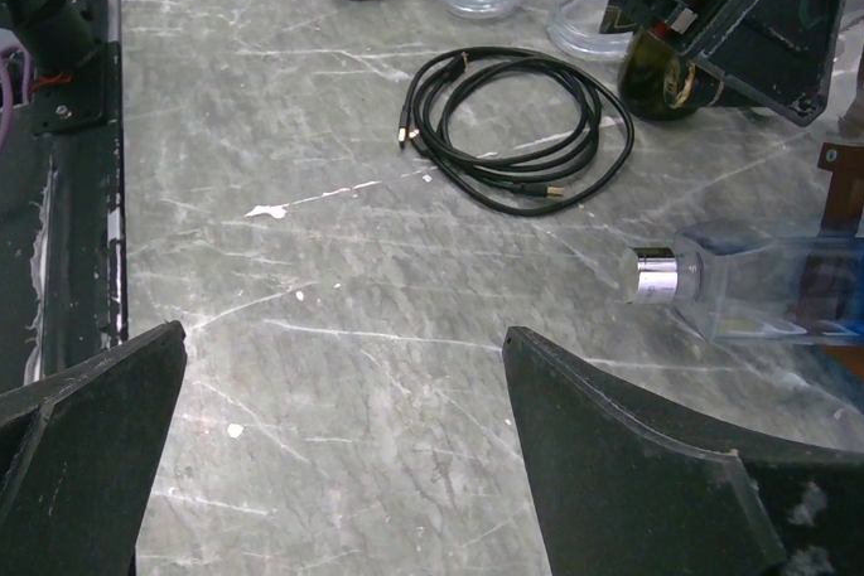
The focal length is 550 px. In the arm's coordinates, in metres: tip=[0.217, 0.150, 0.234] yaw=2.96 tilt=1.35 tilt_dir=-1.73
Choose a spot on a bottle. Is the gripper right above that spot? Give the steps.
Bottle: pixel (758, 280)
Spot straight below the gripper: (388, 465)
Error right in the image ≈ 0.201 m
Error up in the image ≈ 0.075 m
Image right, in the arm's axes = (cos(yaw), sin(yaw)) = (cos(2.96), sin(2.96)) = (-0.984, 0.181)
Image up, in the arm's axes = (-sin(yaw), cos(yaw)) = (-0.181, -0.984)
Move = error right × image right + error up × image up = 0.201 × (-0.984, 0.181) + 0.075 × (-0.181, -0.984) = (-0.211, -0.037) m
Target = tip + move = (0.217, 0.150) + (-0.211, -0.037) = (0.006, 0.113) m
Length of the move = √((-0.211)² + (-0.037)²) = 0.214 m
Lined up (within 0.02 m)? 0.214 ≥ 0.02, so no
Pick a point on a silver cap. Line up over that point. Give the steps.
Silver cap: pixel (647, 266)
Spot straight below the gripper: (388, 465)
Error right in the image ≈ 0.152 m
Error up in the image ≈ 0.092 m
Image right, in the arm's axes = (cos(yaw), sin(yaw)) = (cos(2.96), sin(2.96)) = (-0.984, 0.181)
Image up, in the arm's axes = (-sin(yaw), cos(yaw)) = (-0.181, -0.984)
Move = error right × image right + error up × image up = 0.152 × (-0.984, 0.181) + 0.092 × (-0.181, -0.984) = (-0.166, -0.063) m
Target = tip + move = (0.217, 0.150) + (-0.166, -0.063) = (0.051, 0.087) m
Length of the move = √((-0.166)² + (-0.063)²) = 0.178 m
Already lined up (within 0.02 m)? 0.178 ≥ 0.02, so no
